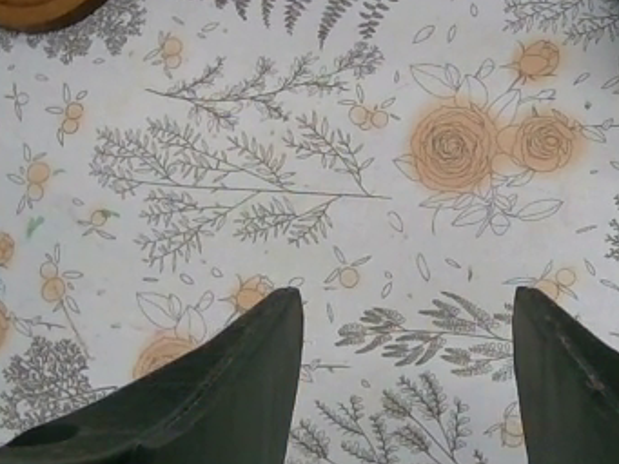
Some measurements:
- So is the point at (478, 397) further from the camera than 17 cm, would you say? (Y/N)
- Y
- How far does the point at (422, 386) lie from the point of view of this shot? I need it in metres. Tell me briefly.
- The point at (422, 386) lies at roughly 0.316 m from the camera.
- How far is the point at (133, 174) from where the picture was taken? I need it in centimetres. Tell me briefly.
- Seen from the camera, the point at (133, 174) lies at a depth of 36.9 cm.
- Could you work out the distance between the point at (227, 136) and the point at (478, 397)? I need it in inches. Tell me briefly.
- The point at (478, 397) lies at a distance from the point at (227, 136) of about 6.8 in.
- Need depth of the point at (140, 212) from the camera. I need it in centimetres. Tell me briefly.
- The z-distance from the camera to the point at (140, 212) is 36.6 cm.
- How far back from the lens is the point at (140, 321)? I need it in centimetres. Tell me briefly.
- The point at (140, 321) lies at roughly 35.9 cm from the camera.
